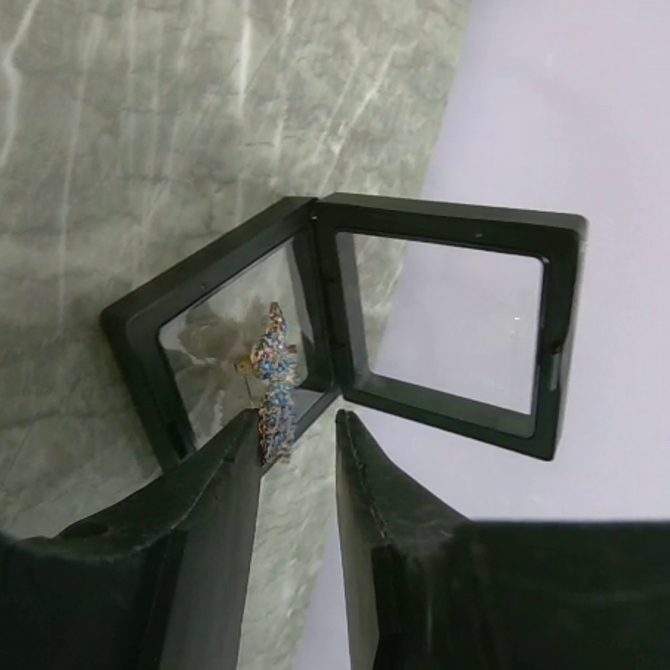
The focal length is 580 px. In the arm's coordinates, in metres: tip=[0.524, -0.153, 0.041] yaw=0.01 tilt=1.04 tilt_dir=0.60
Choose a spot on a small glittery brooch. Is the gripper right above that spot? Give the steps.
Small glittery brooch: pixel (274, 377)
Where the gripper would land: (268, 413)
Error right in the image: about 0.008 m
Error up in the image: about 0.006 m
Image right, in the arm's axes = (cos(yaw), sin(yaw)) = (cos(0.01), sin(0.01)) = (1.000, 0.010)
Image up, in the arm's axes = (-sin(yaw), cos(yaw)) = (-0.010, 1.000)
Move = error right * image right + error up * image up = 0.008 * (1.000, 0.010) + 0.006 * (-0.010, 1.000) = (0.008, 0.006) m
Target = tip + move = (0.524, -0.153) + (0.008, 0.006) = (0.532, -0.147) m
Distance to move = sqrt(0.008^2 + 0.006^2) = 0.010 m
Lined up (within 0.02 m)? 0.010 < 0.02, so yes
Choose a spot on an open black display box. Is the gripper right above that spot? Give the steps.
Open black display box: pixel (151, 348)
Where the gripper would land: (268, 413)
Error right in the image: about -0.030 m
Error up in the image: about 0.026 m
Image right, in the arm's axes = (cos(yaw), sin(yaw)) = (cos(0.01), sin(0.01)) = (1.000, 0.010)
Image up, in the arm's axes = (-sin(yaw), cos(yaw)) = (-0.010, 1.000)
Move = error right * image right + error up * image up = -0.030 * (1.000, 0.010) + 0.026 * (-0.010, 1.000) = (-0.030, 0.026) m
Target = tip + move = (0.524, -0.153) + (-0.030, 0.026) = (0.494, -0.127) m
Distance to move = sqrt((-0.030)^2 + 0.026^2) = 0.040 m
Lined up (within 0.02 m)? 0.040 >= 0.02, so no
